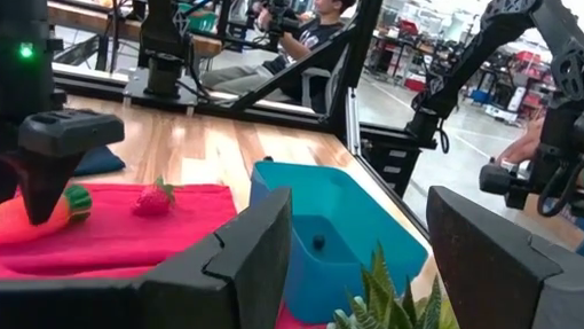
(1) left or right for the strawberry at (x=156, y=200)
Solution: Left!
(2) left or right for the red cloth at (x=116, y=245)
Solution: Left!
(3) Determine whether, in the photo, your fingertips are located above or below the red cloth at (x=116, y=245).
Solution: In the photo, the fingertips are above the red cloth at (x=116, y=245).
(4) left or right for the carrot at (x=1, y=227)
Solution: Left!
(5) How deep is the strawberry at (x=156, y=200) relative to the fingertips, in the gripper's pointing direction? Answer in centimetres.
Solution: About 25.1 cm, forward only.
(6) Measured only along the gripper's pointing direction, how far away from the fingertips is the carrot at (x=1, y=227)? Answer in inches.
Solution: Roughly 6.2 in ahead of the tips.
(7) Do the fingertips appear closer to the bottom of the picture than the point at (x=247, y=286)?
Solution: No.
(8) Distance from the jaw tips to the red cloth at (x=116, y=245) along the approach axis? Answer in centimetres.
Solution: 18.0 cm more.
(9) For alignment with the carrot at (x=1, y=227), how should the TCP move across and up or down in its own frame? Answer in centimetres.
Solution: In gripper coordinates, pointing the fingers straight at the carrot at (x=1, y=227) calls for a shift of 27.7 cm left and 11.1 cm down.
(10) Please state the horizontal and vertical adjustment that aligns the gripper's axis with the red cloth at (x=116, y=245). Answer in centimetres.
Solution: To line the gripper up with the red cloth at (x=116, y=245) in its own frame, it should move 20.4 cm left and 14.5 cm down.
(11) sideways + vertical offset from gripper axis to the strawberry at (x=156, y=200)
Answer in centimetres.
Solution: The gripper should go 19.9 cm left and 13.8 cm down.
